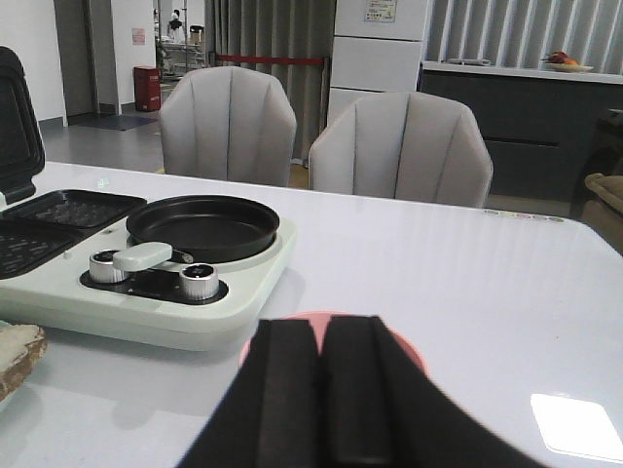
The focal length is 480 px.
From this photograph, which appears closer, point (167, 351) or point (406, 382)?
point (406, 382)

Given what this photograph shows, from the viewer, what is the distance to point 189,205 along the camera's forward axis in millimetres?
590

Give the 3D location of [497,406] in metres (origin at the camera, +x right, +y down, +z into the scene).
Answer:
(0.154, 0.150, 0.395)

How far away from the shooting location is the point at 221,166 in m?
1.835

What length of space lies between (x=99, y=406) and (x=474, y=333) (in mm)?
353

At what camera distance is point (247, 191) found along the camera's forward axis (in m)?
0.898

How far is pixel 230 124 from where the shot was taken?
1812 millimetres

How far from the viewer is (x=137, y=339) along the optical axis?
15.86 inches

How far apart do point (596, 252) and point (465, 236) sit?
189 millimetres

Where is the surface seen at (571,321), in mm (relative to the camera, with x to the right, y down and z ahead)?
(289, 108, 532)

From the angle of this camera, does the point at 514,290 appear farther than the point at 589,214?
No

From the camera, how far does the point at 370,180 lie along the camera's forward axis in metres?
1.353

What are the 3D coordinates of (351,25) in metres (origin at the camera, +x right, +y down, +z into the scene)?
(0.275, -1.265, 3.100)

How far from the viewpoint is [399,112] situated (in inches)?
52.95

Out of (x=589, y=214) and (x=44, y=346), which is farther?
(x=589, y=214)

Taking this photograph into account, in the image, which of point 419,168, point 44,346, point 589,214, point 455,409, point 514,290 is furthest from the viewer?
point 589,214

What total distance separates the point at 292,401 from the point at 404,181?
129.6cm

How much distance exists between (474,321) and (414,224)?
0.943 ft

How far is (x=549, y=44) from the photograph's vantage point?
350.6 centimetres

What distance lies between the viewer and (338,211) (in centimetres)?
82.5

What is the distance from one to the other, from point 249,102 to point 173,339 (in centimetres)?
149.3

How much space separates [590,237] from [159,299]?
691mm

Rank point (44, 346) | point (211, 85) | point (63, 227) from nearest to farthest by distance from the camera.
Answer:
point (44, 346)
point (63, 227)
point (211, 85)
